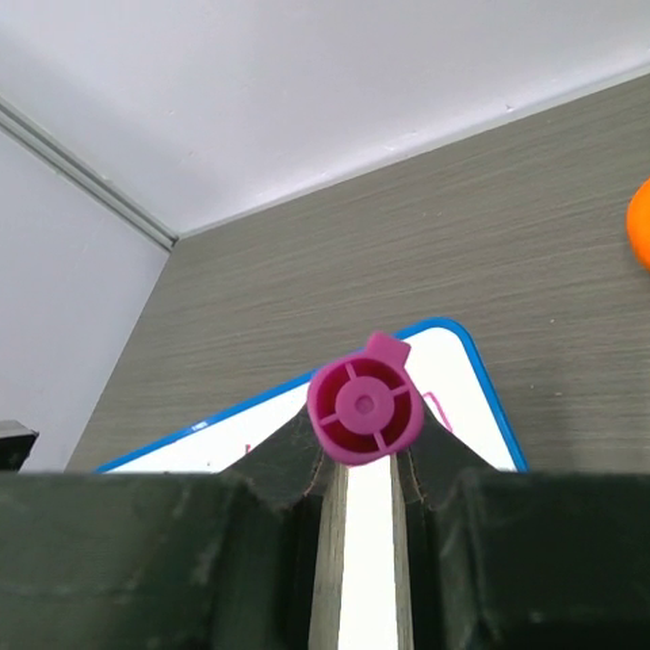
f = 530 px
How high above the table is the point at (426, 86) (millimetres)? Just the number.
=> 55
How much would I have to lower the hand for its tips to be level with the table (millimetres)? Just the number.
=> 240
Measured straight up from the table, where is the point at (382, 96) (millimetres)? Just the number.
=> 65
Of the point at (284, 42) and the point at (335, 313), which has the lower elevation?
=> point at (335, 313)
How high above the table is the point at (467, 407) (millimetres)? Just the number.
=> 107
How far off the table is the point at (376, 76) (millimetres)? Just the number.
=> 91
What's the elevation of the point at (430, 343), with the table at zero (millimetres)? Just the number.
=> 130
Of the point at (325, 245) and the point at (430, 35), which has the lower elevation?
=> point at (325, 245)
